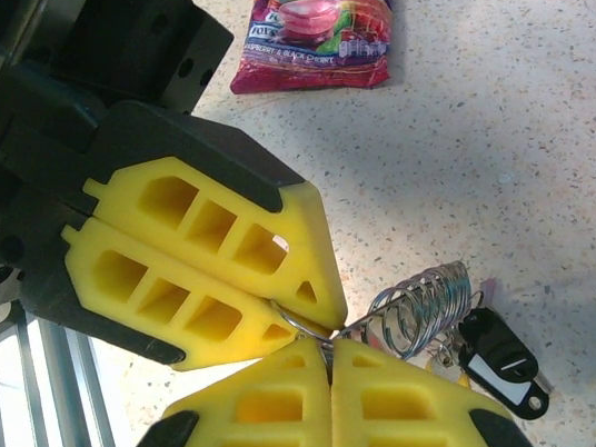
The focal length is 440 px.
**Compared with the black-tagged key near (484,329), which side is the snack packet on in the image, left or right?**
Left.

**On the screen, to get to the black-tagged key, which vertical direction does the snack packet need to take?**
Down.

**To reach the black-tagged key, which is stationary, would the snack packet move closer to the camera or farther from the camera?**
Closer.

